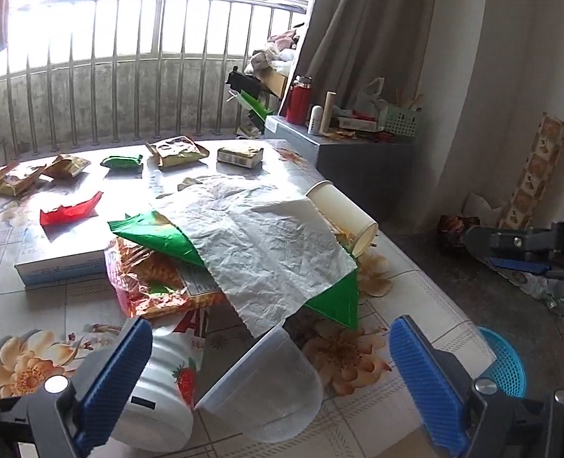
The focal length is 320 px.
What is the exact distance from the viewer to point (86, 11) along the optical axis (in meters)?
1.278

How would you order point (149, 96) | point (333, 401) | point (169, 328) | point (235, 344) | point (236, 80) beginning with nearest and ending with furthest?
point (169, 328) → point (333, 401) → point (235, 344) → point (236, 80) → point (149, 96)

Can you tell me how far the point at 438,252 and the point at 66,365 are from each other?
4.657 ft

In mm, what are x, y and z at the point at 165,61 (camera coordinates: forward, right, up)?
(1735, -738, 1094)

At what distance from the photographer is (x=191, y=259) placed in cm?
22.3

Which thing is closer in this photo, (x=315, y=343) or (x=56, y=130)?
(x=315, y=343)

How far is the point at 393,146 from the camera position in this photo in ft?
3.864

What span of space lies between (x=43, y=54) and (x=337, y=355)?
2.173 meters

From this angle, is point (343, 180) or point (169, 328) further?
point (343, 180)

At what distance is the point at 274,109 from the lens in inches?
62.96

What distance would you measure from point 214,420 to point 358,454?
0.111 meters

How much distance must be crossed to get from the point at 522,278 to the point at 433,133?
2.624 feet

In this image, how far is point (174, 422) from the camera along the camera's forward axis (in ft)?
0.466

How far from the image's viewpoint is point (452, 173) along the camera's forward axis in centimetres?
131.3

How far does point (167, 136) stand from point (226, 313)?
2030 mm

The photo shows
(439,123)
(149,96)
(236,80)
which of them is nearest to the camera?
(439,123)

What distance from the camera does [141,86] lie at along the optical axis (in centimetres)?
175.4

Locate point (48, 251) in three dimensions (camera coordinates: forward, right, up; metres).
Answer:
(0.257, -0.237, -0.021)

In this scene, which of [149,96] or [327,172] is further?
[149,96]

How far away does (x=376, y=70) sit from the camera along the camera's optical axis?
126.6 centimetres

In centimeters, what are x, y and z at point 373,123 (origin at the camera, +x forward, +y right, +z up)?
(117.5, 36.7, 42.1)

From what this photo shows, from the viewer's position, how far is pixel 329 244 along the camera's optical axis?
0.271 m

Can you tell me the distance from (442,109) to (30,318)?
1.506 meters
